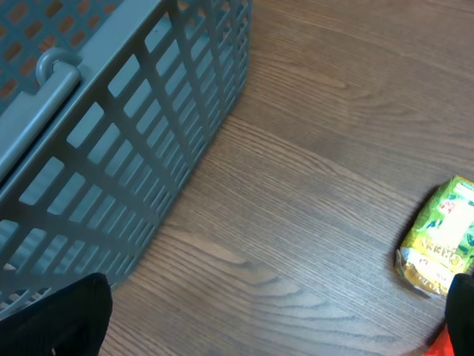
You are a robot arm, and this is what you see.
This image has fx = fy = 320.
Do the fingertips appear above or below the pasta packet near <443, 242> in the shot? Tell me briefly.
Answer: The fingertips appear below the pasta packet near <443, 242> in the shot.
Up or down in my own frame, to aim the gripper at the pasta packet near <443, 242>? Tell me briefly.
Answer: It's down.
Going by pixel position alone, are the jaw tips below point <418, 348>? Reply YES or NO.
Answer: NO.
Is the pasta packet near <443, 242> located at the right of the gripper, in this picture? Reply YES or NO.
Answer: YES
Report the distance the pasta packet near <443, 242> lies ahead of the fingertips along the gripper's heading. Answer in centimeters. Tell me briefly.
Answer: Roughly 21.2 cm ahead of the tips.
